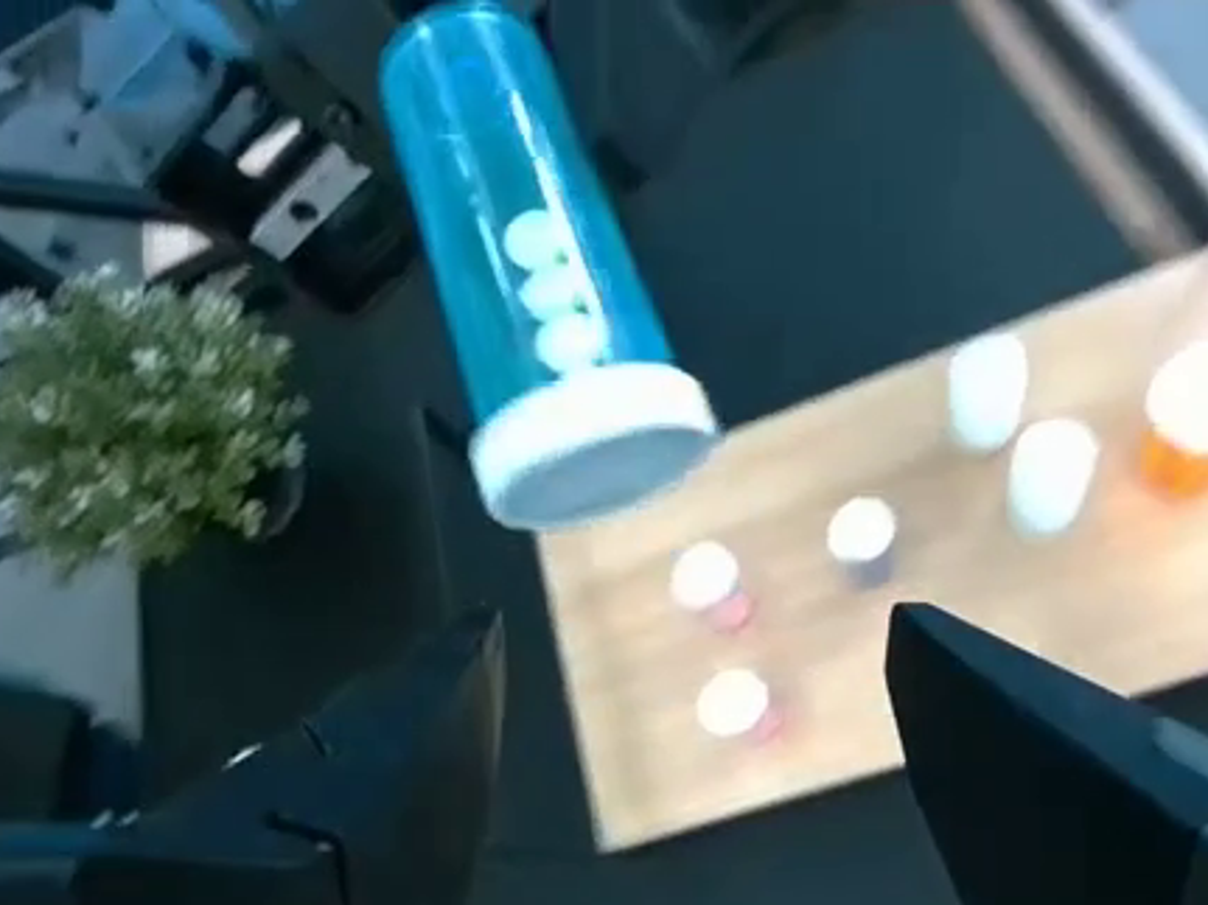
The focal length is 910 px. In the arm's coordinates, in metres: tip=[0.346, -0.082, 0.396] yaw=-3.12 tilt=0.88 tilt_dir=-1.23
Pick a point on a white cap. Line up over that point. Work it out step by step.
White cap: pixel (601, 435)
Spot straight below the gripper: (946, 878)
Offset right in the picture ≈ -0.003 m
Offset up in the picture ≈ 0.014 m
Picture right, in the arm's axes = (cos(yaw), sin(yaw)) = (cos(-3.12), sin(-3.12)) = (-1.000, -0.022)
Picture up, in the arm's axes = (-sin(yaw), cos(yaw)) = (0.022, -1.000)
Move = offset right × picture right + offset up × picture up = -0.003 × (-1.000, -0.022) + 0.014 × (0.022, -1.000) = (0.003, -0.014) m
New position = tip + move = (0.346, -0.082) + (0.003, -0.014) = (0.349, -0.096) m
Length of the move = √(0.003² + (-0.014)²) = 0.014 m
Lined up already (within 0.02 m)? 0.014 < 0.02, so yes
